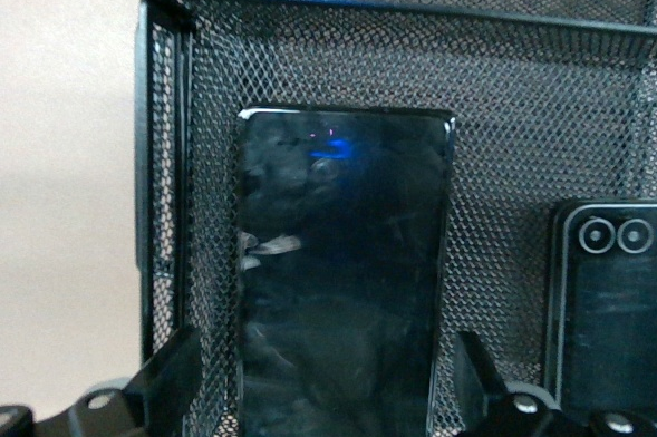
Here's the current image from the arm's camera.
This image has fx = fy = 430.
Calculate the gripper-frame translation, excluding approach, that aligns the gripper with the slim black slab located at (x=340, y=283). Right 0.4 cm; up 2.5 cm
